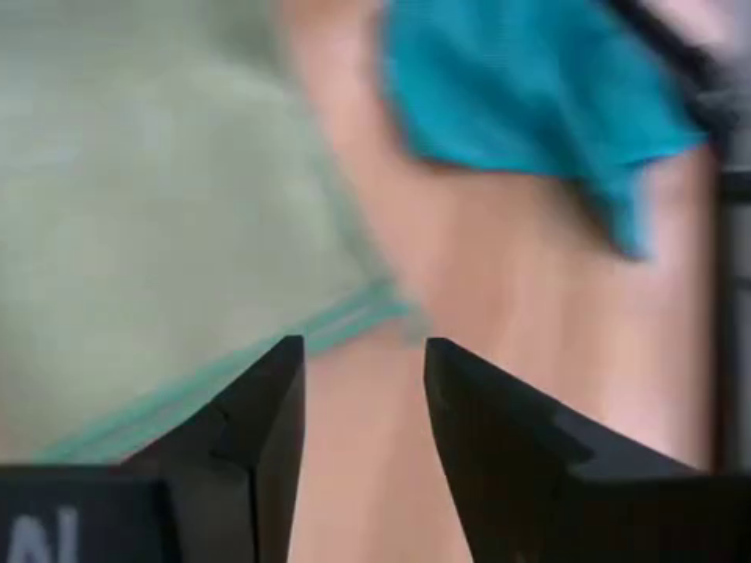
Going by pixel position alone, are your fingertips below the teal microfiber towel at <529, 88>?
yes
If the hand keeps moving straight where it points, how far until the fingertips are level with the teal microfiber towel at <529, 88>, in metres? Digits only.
0.261
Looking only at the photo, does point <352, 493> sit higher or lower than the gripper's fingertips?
lower
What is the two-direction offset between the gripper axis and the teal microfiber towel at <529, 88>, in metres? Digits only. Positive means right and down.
[0.133, -0.057]
